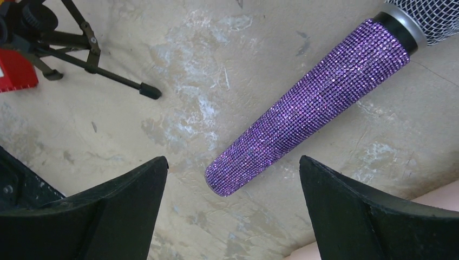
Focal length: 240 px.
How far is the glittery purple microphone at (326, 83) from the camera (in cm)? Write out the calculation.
Actual size ≈ 3.9 cm
Endpoints: (314, 66), (345, 109)
Apparent size = √((345 − 314)² + (109 − 66)²) = 53 px
Distance = focal length × actual size ÷ apparent size = 240 × 3.9 ÷ 53 = 17.7 cm
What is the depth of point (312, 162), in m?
0.131
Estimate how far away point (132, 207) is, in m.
0.095
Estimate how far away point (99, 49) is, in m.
0.256
